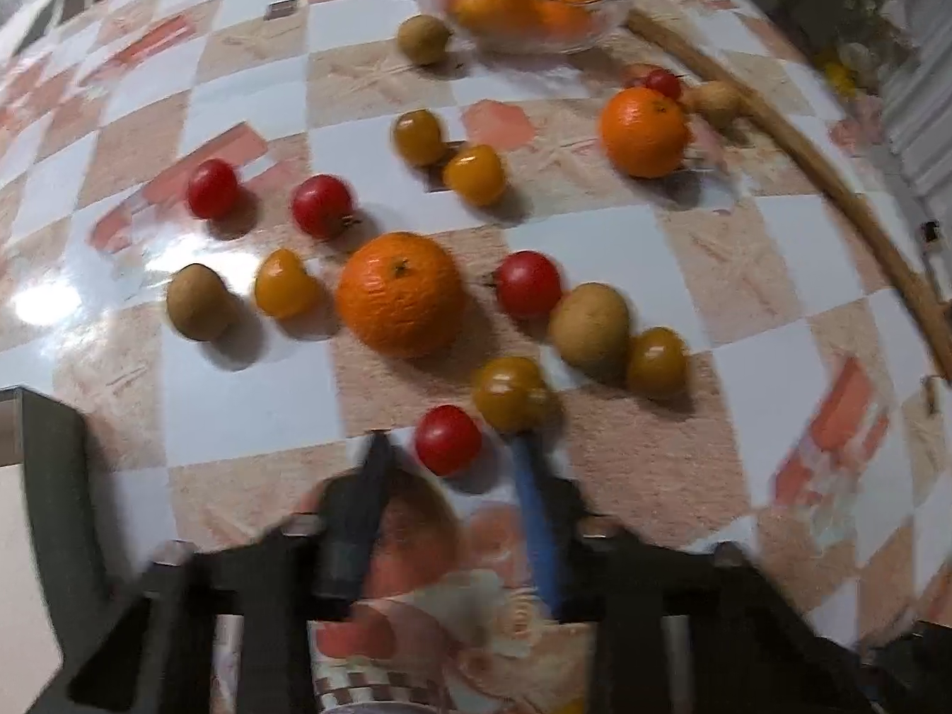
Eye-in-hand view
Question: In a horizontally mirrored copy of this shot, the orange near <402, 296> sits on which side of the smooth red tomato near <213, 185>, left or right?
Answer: left

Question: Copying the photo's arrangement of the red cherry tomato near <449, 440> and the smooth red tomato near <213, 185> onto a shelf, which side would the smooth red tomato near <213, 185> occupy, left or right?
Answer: left

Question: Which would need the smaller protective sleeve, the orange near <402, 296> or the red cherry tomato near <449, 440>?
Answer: the red cherry tomato

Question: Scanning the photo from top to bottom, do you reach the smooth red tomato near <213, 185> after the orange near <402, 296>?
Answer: no

